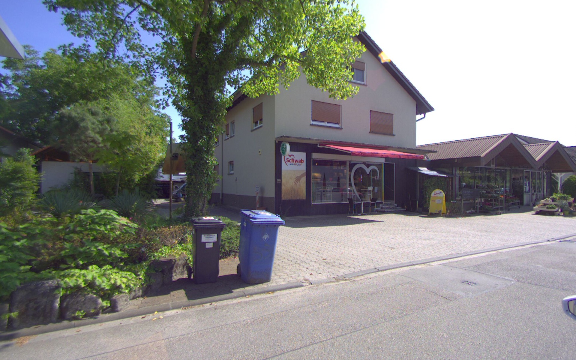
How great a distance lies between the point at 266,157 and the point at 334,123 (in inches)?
166

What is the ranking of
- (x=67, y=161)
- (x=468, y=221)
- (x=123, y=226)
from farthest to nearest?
(x=67, y=161)
(x=468, y=221)
(x=123, y=226)

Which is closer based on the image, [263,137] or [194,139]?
[194,139]

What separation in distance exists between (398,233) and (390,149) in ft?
23.2

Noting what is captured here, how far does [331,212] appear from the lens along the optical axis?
15448mm

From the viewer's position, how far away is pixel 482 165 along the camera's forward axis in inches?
783

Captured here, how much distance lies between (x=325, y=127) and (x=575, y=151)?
128 ft

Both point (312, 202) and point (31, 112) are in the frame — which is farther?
point (31, 112)

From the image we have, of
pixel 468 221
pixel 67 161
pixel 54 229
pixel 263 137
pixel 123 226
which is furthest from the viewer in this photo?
pixel 67 161

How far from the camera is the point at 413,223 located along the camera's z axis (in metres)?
12.1

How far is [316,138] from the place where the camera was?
46.6ft

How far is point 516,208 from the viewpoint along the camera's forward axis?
62.4 ft

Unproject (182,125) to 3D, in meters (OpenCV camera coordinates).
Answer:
(-2.81, -1.42, 7.68)

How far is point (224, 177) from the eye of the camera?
21.2m

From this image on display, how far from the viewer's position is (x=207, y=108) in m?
7.53

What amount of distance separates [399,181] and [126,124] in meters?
17.3

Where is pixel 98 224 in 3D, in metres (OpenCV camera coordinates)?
(-3.06, 0.64, 4.71)

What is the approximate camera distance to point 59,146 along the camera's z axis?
18.2 meters

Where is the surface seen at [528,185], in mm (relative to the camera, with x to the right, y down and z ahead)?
(17765, 226, 22014)

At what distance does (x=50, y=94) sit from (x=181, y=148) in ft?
76.2

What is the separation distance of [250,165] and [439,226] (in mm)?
9920

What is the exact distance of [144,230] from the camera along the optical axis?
533 cm

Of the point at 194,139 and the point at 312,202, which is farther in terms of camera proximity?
the point at 312,202
